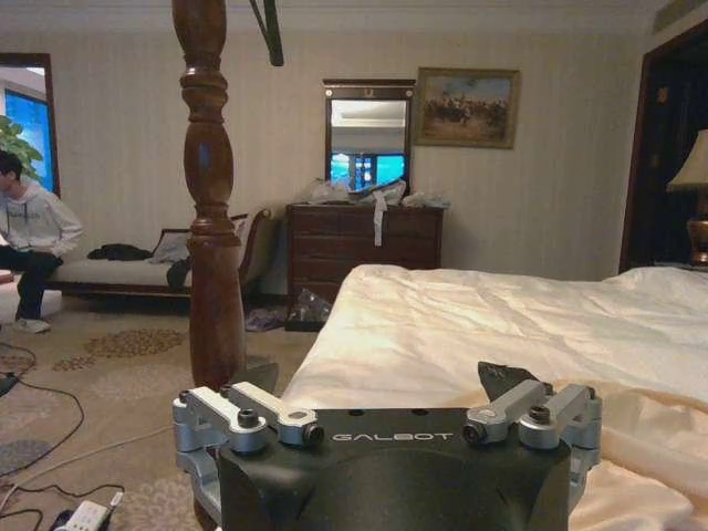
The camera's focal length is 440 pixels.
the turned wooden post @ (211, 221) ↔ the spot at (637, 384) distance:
0.76 m
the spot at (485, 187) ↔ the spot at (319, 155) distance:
1.44 m
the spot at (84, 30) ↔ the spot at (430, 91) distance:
2.98 m
